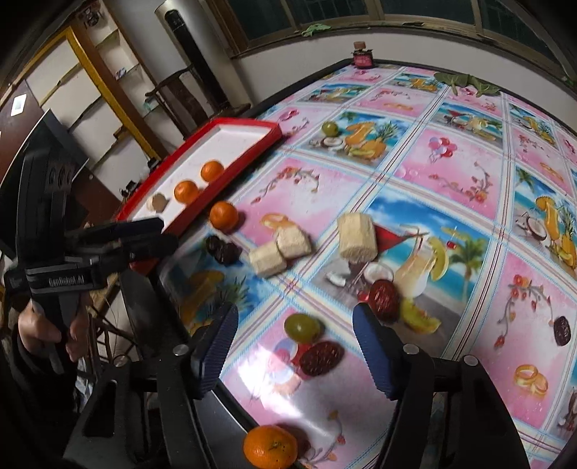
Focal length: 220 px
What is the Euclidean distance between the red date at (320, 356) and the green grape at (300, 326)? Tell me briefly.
approx 26 mm
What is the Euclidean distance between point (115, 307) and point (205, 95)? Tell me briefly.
approx 2015 mm
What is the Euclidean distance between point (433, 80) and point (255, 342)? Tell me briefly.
approx 627 mm
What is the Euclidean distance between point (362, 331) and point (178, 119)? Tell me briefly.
approx 1913 mm
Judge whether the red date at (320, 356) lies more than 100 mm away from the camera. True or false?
True.
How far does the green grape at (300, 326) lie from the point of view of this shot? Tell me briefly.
151 mm from the camera.
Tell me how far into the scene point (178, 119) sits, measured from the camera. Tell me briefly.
About 1374 mm from the camera.
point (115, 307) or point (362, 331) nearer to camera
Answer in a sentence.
Point (362, 331) is nearer the lens.
